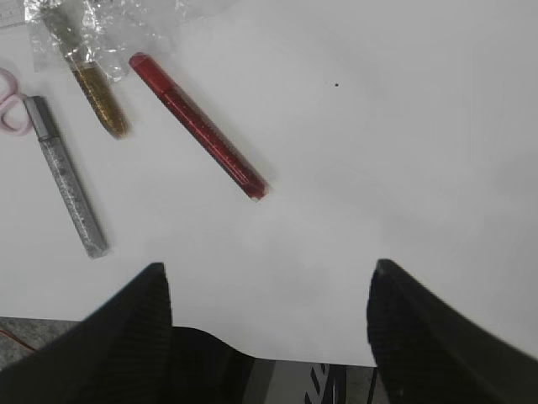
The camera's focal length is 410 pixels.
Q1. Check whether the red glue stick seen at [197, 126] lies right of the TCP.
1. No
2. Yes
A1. 1.

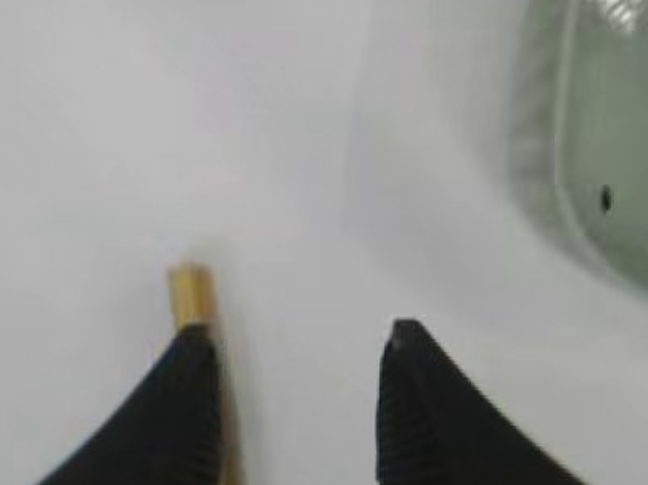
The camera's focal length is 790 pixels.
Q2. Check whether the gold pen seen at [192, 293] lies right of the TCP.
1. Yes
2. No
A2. 2.

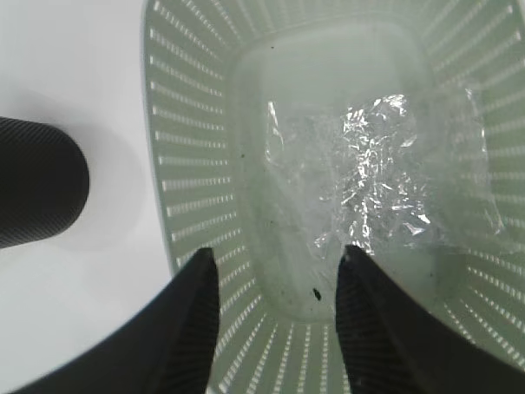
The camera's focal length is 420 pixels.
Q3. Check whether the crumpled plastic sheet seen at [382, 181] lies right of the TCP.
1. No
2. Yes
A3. 2.

